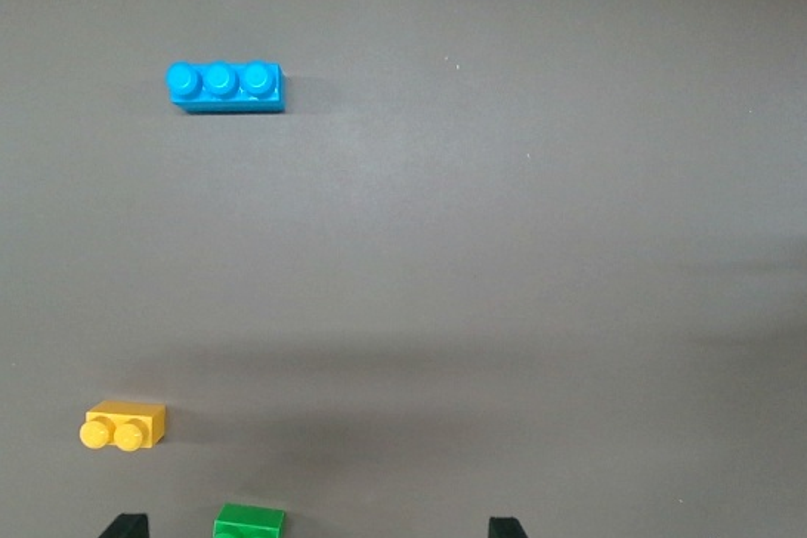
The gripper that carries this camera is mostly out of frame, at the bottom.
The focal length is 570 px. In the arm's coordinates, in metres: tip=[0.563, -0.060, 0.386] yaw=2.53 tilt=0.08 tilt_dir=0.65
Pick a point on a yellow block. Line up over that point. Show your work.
Yellow block: pixel (124, 424)
Spot straight below the gripper: (357, 309)
Error right in the image ≈ -0.215 m
Error up in the image ≈ -0.096 m
Image right, in the arm's axes = (cos(yaw), sin(yaw)) = (cos(2.53), sin(2.53)) = (-0.819, 0.574)
Image up, in the arm's axes = (-sin(yaw), cos(yaw)) = (-0.574, -0.819)
Move = error right × image right + error up × image up = -0.215 × (-0.819, 0.574) + (-0.096) × (-0.574, -0.819) = (0.231, -0.045) m
Goal = tip + move = (0.563, -0.060) + (0.231, -0.045) = (0.794, -0.105) m
Distance to move = √(0.231² + (-0.045)²) = 0.235 m
Lined up already (within 0.02 m)? 0.235 ≥ 0.02, so no
